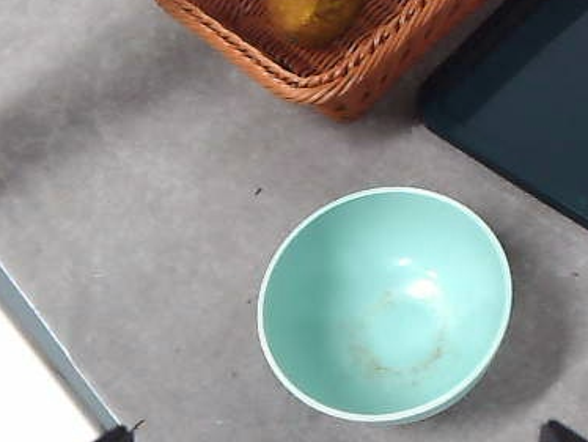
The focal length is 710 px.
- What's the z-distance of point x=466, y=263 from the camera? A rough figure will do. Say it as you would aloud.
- three hundred fifty-four millimetres
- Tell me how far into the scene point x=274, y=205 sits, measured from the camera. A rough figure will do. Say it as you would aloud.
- four hundred forty-one millimetres
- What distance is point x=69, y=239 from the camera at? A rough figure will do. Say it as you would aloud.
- four hundred seventy-eight millimetres
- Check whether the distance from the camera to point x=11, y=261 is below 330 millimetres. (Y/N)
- N
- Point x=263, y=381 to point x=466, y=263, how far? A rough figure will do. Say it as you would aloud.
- one hundred twenty-seven millimetres
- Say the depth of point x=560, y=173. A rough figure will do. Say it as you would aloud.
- three hundred eighty-six millimetres
